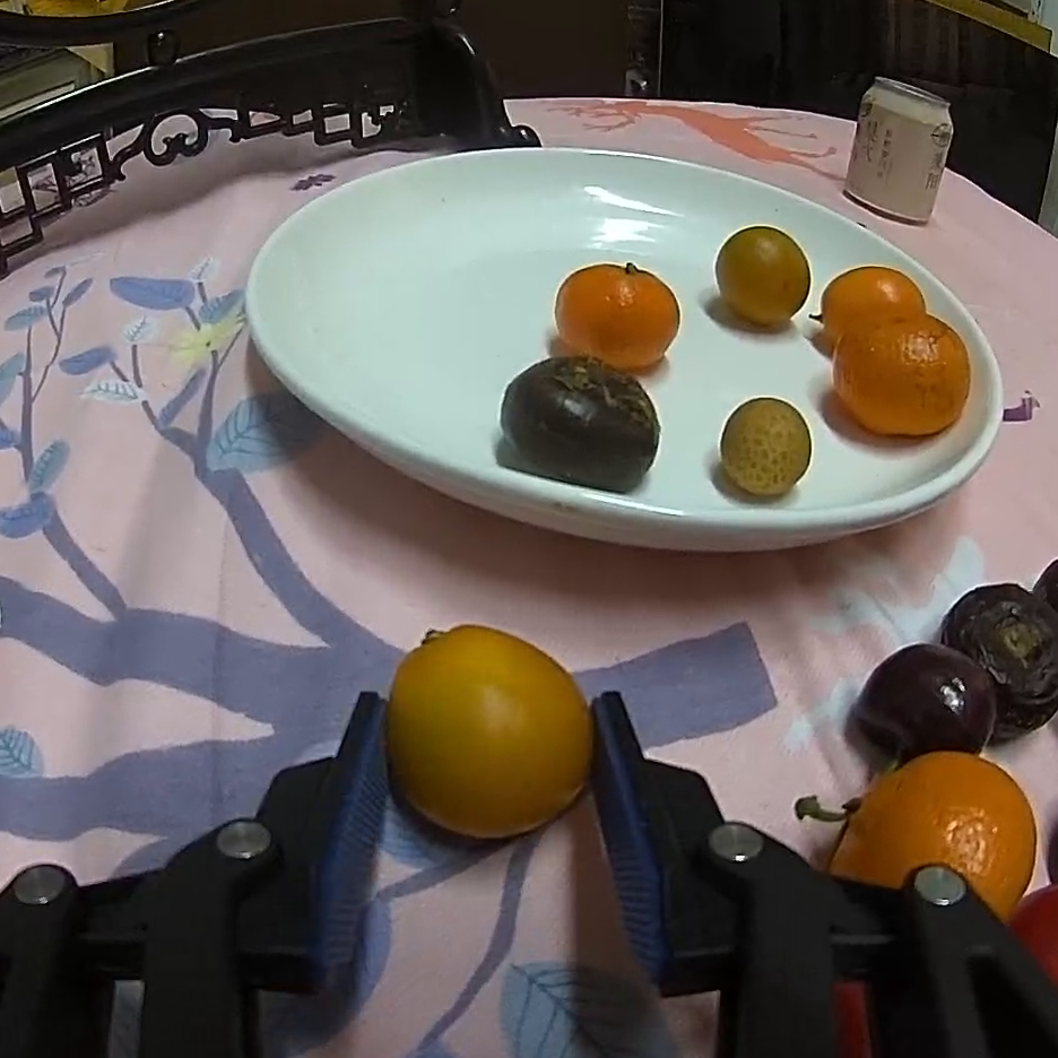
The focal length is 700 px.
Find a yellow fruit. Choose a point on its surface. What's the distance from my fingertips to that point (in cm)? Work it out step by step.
Where the fingertips would meet: pixel (484, 713), depth: about 13.1 cm
Yellow fruit: pixel (488, 726), depth: about 10.7 cm
Forward = object depth - fingertip depth = 10.7 - 13.1 = -2.4 cm
Right of the fingertips: about 0.1 cm
Down from the fingertips: about -0.4 cm
Distance = sqrt(forward^2 + right^2 + down^2) = sqrt((-2.4)^2 + 0.1^2 + (-0.4)^2) = 2.4 cm
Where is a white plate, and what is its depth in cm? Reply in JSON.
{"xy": [401, 297], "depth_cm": 24.4}
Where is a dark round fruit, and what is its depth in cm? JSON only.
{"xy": [928, 701], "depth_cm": 11.5}
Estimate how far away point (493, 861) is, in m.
0.120
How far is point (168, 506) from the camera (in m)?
0.178
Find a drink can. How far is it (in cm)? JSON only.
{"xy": [896, 155], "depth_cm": 33.6}
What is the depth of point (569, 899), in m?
0.115
